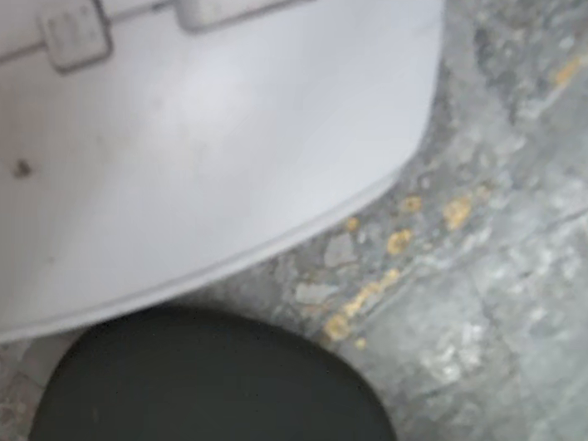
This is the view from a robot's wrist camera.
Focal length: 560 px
Q1. Give the 3D distance separating the spot at (231, 86) and the spot at (116, 27).
A1. 1.5 cm

Q2. How much farther from the viewer is the spot at (490, 257) than the spot at (169, 14)?
A2. 2.4 cm

Q3. Report the depth value at the spot at (116, 27).
A3. 6.7 cm

Q4. Judging from the image, how far is the spot at (490, 257) from the spot at (143, 83)?
A4. 5.6 cm

Q5. distance camera the spot at (399, 239)
A5. 9.0 cm

Q6. Camera distance of the spot at (426, 401)?
A6. 9.3 cm

